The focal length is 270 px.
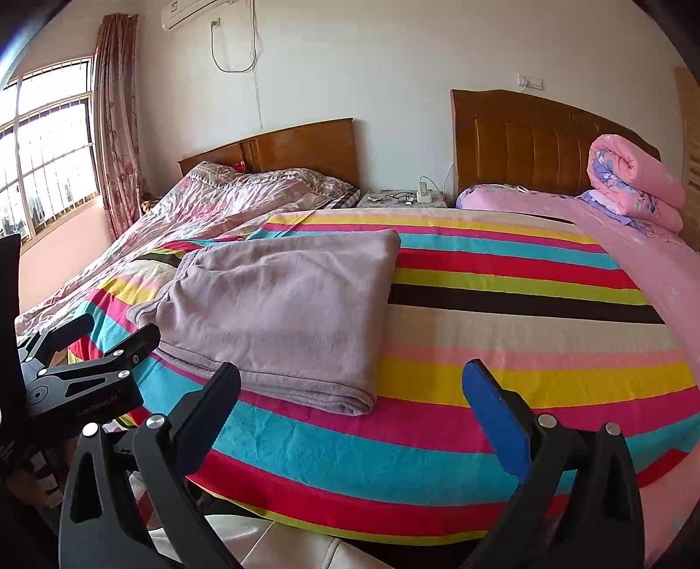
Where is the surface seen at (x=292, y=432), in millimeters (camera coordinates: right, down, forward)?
(-51, 122, 202)

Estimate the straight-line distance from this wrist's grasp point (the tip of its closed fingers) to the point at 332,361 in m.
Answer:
0.096

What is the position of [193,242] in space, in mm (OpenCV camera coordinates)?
(-444, -131, 649)

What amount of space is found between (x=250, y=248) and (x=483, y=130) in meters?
1.464

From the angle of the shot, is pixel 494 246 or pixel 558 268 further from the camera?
pixel 494 246

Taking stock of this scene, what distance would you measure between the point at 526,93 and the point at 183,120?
2.589 m

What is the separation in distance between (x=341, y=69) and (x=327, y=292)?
5.563 feet

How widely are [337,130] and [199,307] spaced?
5.169 feet

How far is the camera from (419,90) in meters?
1.265

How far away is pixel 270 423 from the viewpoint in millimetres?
209

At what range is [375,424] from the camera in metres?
0.201

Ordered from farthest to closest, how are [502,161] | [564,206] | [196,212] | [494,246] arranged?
[196,212], [502,161], [564,206], [494,246]

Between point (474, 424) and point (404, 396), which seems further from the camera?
point (404, 396)

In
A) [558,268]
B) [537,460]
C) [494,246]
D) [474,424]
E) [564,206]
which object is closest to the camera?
[537,460]

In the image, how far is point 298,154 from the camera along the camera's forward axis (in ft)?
5.317

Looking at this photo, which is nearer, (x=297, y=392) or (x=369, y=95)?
(x=297, y=392)

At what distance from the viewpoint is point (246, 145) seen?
1.648 meters

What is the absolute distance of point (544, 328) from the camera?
25.7cm

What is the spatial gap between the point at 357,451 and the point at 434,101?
1747mm

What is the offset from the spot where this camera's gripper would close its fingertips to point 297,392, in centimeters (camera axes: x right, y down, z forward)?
(-4.6, 4.7, 7.5)

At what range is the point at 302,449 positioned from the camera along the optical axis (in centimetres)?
18.8

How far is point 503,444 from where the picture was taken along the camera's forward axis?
0.068m

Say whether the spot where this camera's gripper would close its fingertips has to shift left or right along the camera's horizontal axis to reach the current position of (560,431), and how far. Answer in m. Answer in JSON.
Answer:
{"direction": "right", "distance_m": 0.063}

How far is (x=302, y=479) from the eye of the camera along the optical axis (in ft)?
0.552

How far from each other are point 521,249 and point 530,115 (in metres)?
1.359

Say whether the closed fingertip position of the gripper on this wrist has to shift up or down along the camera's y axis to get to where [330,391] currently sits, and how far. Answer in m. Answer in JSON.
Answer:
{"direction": "down", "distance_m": 0.042}

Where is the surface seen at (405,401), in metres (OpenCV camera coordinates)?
(0.046, 0.097, 0.217)
